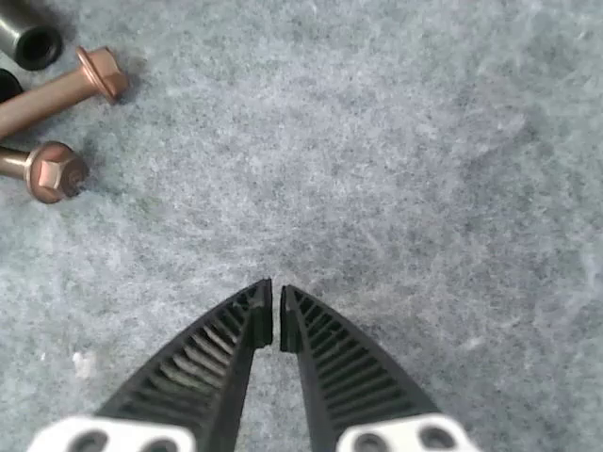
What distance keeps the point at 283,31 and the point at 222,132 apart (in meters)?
0.043

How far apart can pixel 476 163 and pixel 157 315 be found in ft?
0.389

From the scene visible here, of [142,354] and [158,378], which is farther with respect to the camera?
[142,354]

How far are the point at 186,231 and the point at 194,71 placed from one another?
5.8 cm

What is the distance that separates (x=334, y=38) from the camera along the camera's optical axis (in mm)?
153

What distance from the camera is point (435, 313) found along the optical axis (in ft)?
0.453

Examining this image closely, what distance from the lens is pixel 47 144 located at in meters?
0.136

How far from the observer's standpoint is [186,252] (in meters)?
0.144

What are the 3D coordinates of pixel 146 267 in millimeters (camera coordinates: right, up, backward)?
(-56, -14, -144)

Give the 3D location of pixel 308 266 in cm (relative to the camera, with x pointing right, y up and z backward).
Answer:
(-0.1, -1.3, -14.2)

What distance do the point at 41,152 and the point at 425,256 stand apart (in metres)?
0.127

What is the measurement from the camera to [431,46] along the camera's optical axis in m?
0.151

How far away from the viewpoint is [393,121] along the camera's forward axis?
0.148 metres

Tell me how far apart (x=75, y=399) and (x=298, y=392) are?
0.239 feet

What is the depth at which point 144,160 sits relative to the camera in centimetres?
15.0

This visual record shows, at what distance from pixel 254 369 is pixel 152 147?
0.084 meters

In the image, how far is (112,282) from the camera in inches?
5.66

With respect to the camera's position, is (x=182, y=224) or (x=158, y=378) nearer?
(x=158, y=378)

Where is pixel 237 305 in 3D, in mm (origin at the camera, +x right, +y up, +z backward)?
(-20, -21, -115)

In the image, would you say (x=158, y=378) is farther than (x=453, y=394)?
No

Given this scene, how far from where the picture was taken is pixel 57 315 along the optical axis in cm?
14.3
